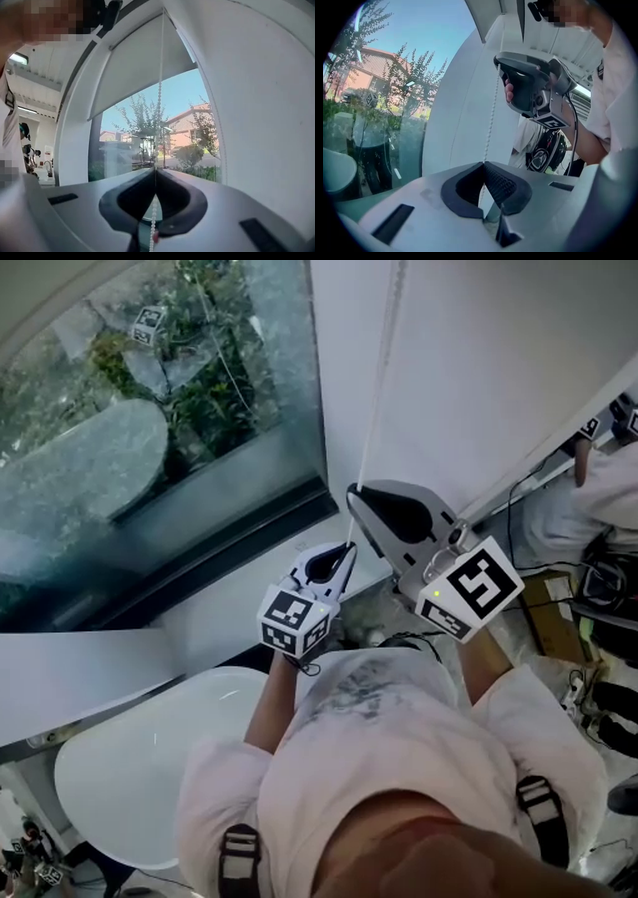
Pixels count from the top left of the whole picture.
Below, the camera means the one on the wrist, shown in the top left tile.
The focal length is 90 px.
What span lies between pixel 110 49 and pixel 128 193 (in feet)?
4.399

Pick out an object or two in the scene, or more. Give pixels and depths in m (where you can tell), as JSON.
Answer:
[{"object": "grey roller blind", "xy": [141, 66], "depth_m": 0.367}, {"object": "bead chain", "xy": [159, 98]}]

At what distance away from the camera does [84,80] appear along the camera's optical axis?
1.852 ft

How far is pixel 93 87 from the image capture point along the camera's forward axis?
2.093 feet

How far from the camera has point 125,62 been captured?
1.546 ft

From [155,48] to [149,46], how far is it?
75mm

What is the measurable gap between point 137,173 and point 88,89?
2.701 ft

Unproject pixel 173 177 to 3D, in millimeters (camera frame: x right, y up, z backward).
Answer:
(17, -53, -85)

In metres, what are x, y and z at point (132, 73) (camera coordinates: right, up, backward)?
(-0.120, 0.252, -0.386)

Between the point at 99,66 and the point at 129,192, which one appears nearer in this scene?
the point at 129,192

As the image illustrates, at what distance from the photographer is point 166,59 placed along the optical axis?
0.295m

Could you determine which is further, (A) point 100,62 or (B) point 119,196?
(A) point 100,62

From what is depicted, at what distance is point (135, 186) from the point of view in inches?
2.88

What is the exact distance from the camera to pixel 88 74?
0.598m

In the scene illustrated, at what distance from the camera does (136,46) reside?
46.7 centimetres

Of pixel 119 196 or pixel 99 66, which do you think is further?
pixel 99 66

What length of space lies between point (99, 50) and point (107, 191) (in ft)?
3.988

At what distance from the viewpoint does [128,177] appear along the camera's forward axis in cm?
8.3
